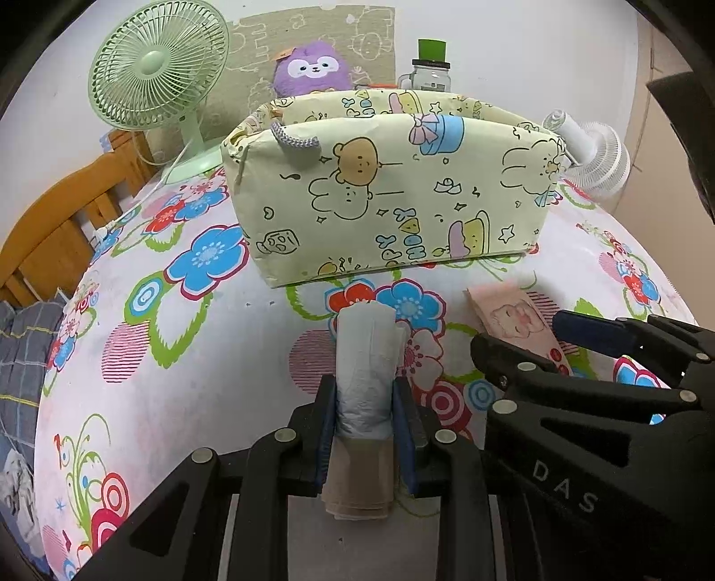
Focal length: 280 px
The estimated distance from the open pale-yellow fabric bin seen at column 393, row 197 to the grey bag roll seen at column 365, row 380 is 8.6 centimetres.
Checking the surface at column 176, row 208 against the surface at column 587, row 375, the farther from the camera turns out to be the surface at column 176, row 208.
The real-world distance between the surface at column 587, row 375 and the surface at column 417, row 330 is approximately 11.4 centimetres.
